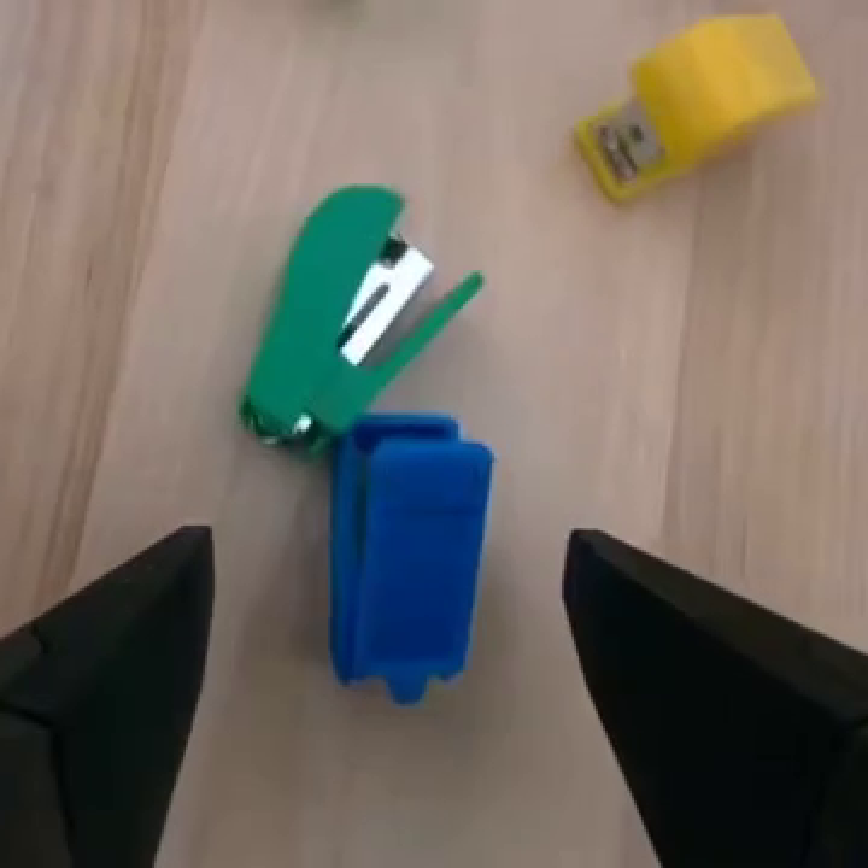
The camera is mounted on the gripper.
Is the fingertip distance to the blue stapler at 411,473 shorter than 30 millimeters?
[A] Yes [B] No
A
